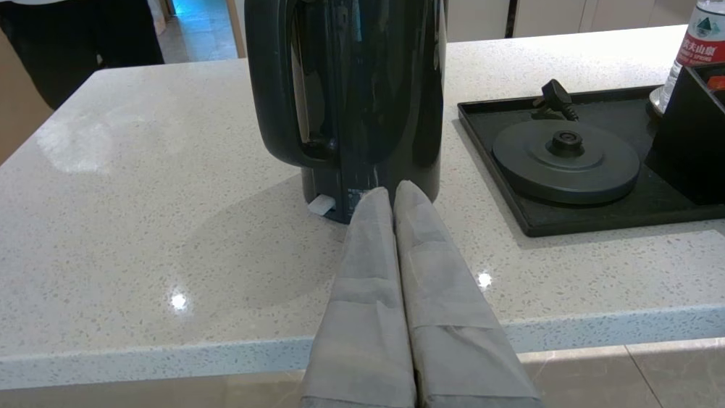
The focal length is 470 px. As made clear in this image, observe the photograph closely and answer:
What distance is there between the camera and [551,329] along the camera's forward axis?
1.126 feet

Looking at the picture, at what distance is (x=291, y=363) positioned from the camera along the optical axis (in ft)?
1.130

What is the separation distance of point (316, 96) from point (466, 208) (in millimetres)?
180

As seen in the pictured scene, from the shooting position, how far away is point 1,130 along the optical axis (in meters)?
1.985

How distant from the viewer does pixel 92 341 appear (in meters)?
0.344

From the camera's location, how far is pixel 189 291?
378mm

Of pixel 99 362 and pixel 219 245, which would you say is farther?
pixel 219 245

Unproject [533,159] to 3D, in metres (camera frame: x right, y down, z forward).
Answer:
(0.169, -0.045, 0.479)

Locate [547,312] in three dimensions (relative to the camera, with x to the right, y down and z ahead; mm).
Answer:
(135, 79, 345)

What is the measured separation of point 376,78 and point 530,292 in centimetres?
19.8

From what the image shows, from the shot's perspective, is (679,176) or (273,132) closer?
(273,132)

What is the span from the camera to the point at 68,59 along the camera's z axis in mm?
1431

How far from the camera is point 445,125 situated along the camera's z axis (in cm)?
58.9

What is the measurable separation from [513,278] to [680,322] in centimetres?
12.1

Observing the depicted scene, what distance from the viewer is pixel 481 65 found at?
0.730 m

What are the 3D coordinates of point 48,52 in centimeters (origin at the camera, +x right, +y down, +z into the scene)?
(-94.0, -45.3, 139.9)

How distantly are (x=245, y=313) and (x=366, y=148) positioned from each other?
158 mm

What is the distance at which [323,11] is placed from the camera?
32.4 centimetres

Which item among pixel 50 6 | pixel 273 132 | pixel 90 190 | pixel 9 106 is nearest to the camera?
pixel 273 132

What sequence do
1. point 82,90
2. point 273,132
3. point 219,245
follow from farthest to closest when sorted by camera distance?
point 82,90
point 219,245
point 273,132

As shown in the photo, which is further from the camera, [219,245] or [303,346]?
[219,245]

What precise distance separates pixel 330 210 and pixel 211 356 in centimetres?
16.4

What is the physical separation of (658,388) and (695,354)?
17.4 cm
